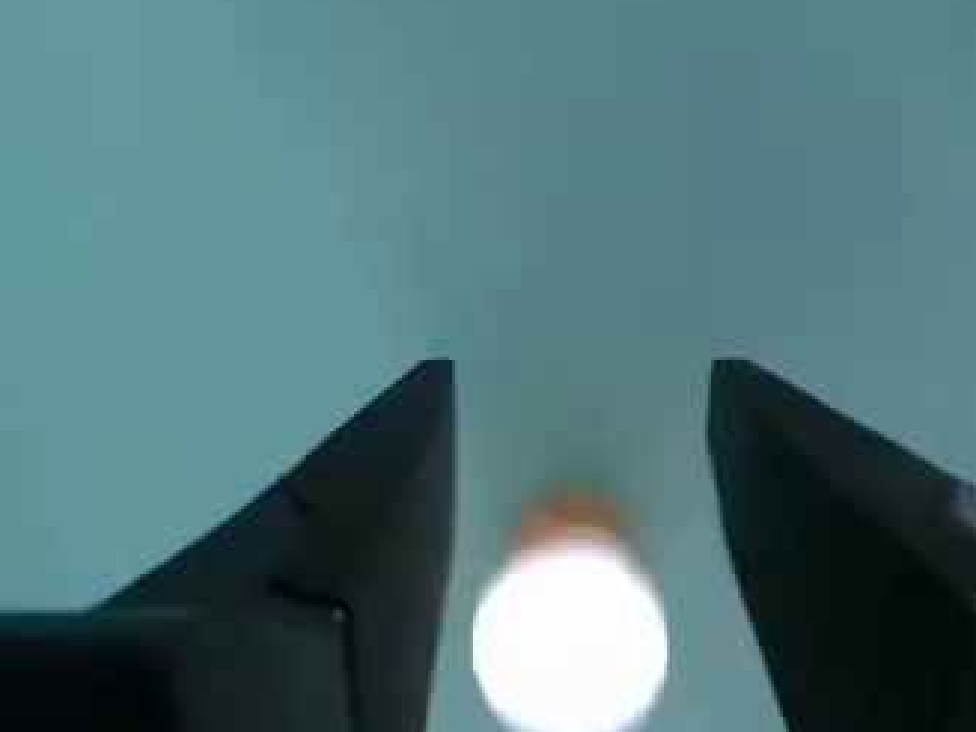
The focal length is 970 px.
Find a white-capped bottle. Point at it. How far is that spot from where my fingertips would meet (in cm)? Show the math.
Where the fingertips would meet: pixel (607, 415), depth ~ 10.9 cm
White-capped bottle: pixel (566, 647), depth ~ 23.0 cm
Forward = object depth - fingertip depth = 23.0 - 10.9 = 12.1 cm
Right of the fingertips ~ 0.2 cm
Down from the fingertips ~ 7.6 cm
Distance = sqrt(forward**2 + right**2 + down**2) = sqrt(12.1**2 + 0.2**2 + 7.6**2) = 14.3 cm
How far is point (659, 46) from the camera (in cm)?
28.8
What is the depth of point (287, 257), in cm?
29.6
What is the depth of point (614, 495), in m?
0.293
